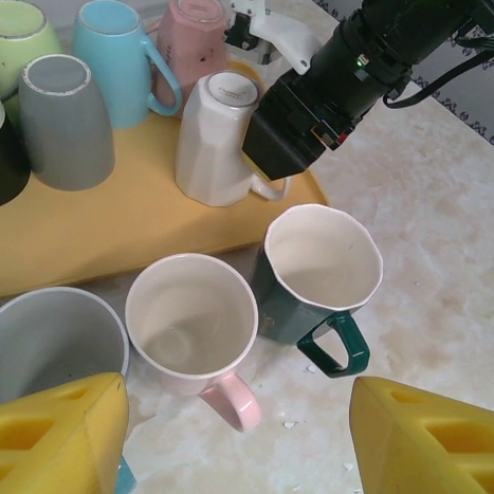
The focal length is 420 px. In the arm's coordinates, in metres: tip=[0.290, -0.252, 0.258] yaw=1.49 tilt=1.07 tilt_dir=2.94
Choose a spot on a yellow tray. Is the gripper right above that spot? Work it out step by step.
Yellow tray: pixel (33, 240)
Spot straight below the gripper: (162, 483)
Offset right in the image ≈ -0.133 m
Offset up in the image ≈ 0.181 m
Image right, in the arm's axes = (cos(yaw), sin(yaw)) = (cos(1.49), sin(1.49)) = (0.081, 0.997)
Image up, in the arm's axes = (-sin(yaw), cos(yaw)) = (-0.997, 0.081)
Move = offset right × image right + offset up × image up = -0.133 × (0.081, 0.997) + 0.181 × (-0.997, 0.081) = (-0.191, -0.118) m
Goal = tip + move = (0.290, -0.252) + (-0.191, -0.118) = (0.099, -0.370) m
Distance to move = √((-0.191)² + (-0.118)²) = 0.225 m
Lined up (within 0.02 m)? 0.225 ≥ 0.02, so no
